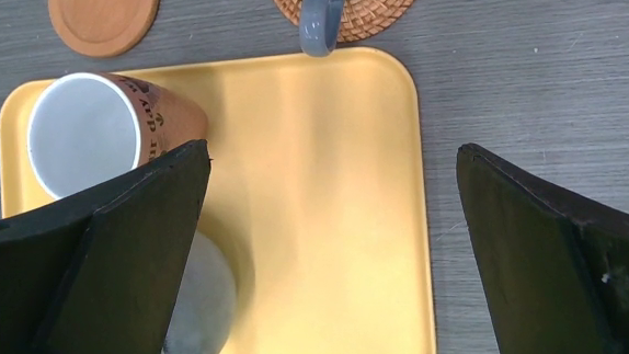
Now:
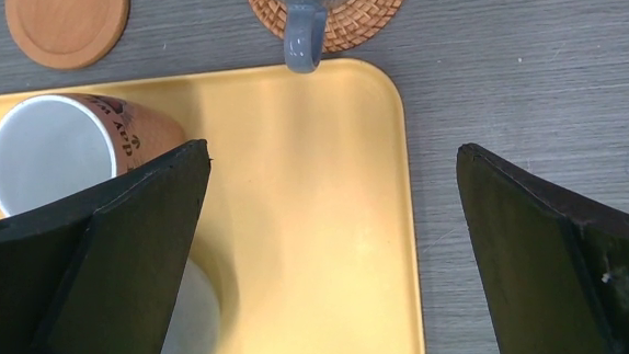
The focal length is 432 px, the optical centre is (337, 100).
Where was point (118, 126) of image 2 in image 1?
[144, 104]
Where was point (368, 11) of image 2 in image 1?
[385, 2]
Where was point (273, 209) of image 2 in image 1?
[289, 194]
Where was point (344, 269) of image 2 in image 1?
[357, 254]
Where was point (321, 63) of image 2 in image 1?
[337, 50]
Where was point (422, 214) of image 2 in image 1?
[435, 202]
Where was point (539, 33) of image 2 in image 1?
[556, 23]
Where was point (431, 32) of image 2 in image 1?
[446, 22]
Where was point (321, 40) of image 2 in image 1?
[337, 27]
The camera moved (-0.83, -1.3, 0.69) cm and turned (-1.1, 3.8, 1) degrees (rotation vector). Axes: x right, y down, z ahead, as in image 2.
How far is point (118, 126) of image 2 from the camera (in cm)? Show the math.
Match in image 1: (144, 104)
Lens distortion: small
Corrected for the turn = (144, 104) rotated by (1.1, -3.8, -1) degrees = (109, 99)
Parallax in y = 99 - 126 = -27 px
Pixels from centre = 99 - 100 = -1 px
Depth = (focal length * move down - pixels from centre * move ahead) / parallax = (432 * (-1.3) - (-1) * 0.69) / (-27) = (-561.6 - (-0.69)) / (-27) = -560.91 / (-27) = 20.8 cm
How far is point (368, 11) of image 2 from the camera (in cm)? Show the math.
Match in image 1: (385, 2)
Lens distortion: small
Corrected for the turn = (385, 2) rotated by (1.1, -3.8, -1) degrees = (355, -7)
Parallax in y = -7 - 11 = -18 px
Pixels from centre = -7 - 100 = -107 px
Depth = (focal length * move down - pixels from centre * move ahead) / parallax = (432 * (-1.3) - (-107) * 0.69) / (-18) = (-561.6 - (-73.83)) / (-18) = -487.77 / (-18) = 27.1 cm
